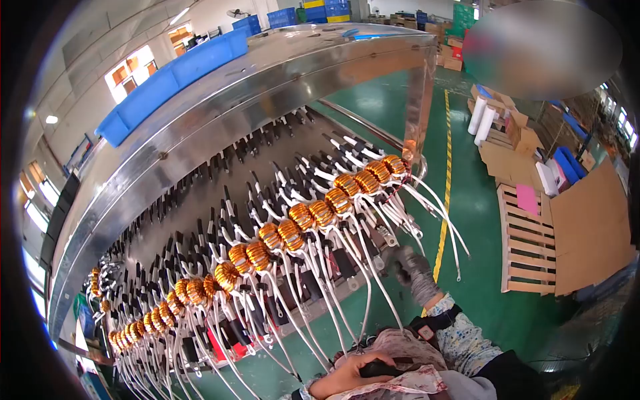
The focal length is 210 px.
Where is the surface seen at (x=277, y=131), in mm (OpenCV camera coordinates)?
(-228, -287, 802)

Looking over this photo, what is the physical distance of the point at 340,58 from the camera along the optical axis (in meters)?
0.188

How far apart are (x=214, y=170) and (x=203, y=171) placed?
0.058m

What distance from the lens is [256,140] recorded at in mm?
783

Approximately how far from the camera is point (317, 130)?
0.807 m

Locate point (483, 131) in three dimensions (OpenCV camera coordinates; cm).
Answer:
(167.2, -75.2, 171.9)

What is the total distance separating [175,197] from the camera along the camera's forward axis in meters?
0.677

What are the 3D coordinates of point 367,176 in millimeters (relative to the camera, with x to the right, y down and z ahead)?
(87, -57, 500)

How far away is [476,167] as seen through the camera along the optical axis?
1.628 metres

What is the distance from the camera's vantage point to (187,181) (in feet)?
2.154

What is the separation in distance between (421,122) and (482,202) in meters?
1.535

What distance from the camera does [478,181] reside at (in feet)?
5.039

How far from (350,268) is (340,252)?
4.2 cm

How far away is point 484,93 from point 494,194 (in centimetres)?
163.0

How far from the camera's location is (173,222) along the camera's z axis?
0.636 metres

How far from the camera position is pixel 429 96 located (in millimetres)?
348
